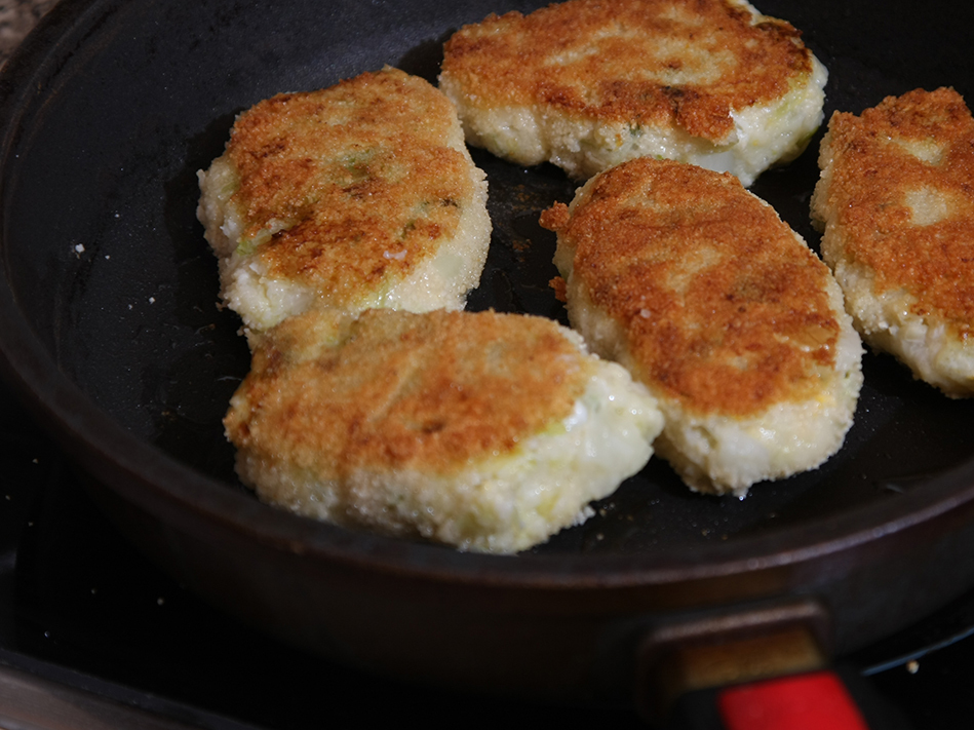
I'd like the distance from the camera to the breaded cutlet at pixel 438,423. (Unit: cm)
roughly 37.9 centimeters
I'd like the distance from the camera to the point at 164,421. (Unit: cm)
roughly 42.6 centimeters
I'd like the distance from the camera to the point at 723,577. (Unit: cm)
roughly 32.3 centimeters
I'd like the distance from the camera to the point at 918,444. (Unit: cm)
roughly 41.8 centimeters
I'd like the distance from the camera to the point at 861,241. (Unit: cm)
roughly 43.6 centimeters
